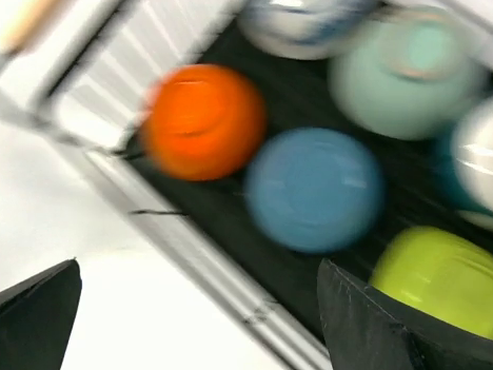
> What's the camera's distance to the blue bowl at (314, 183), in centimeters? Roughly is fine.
approx. 35cm
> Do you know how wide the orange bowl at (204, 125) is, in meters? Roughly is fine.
approx. 0.12m
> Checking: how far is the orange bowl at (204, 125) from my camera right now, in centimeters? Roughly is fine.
approx. 37cm
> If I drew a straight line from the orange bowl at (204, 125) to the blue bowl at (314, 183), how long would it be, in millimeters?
approx. 108mm
